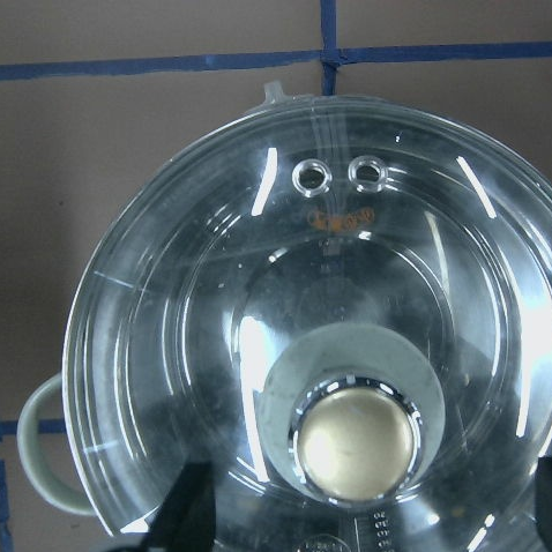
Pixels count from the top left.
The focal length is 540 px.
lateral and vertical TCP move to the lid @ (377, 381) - Right 0.3 cm; up 2.3 cm.
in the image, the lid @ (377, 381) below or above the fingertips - Above.
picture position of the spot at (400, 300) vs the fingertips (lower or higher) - Higher.
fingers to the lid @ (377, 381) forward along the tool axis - 1.5 cm.
